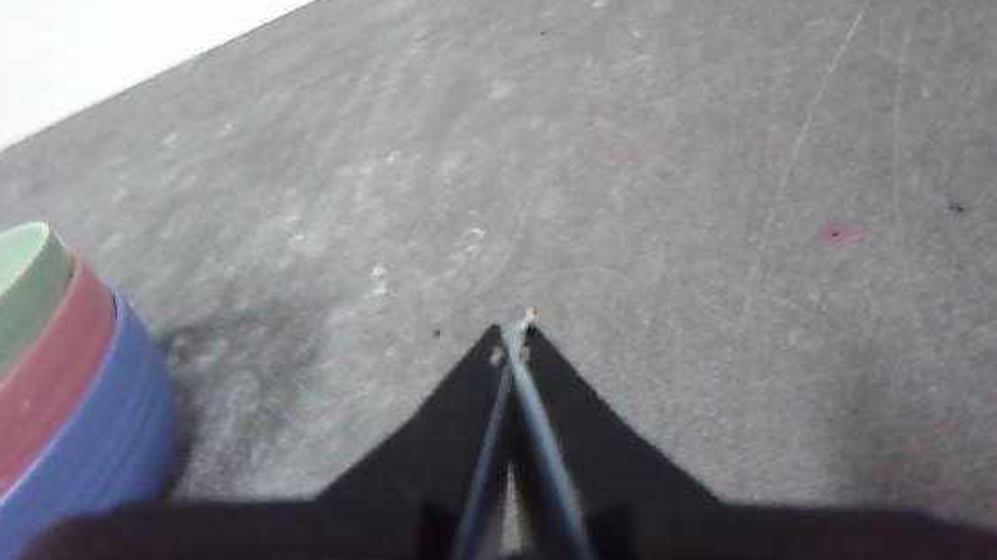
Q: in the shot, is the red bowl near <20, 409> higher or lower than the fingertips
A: lower
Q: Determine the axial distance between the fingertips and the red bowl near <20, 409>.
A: 10.9 centimeters
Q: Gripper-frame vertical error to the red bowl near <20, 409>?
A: down by 9.3 centimeters
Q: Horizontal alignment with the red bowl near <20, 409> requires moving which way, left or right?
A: left
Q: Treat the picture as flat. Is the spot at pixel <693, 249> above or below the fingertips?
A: above
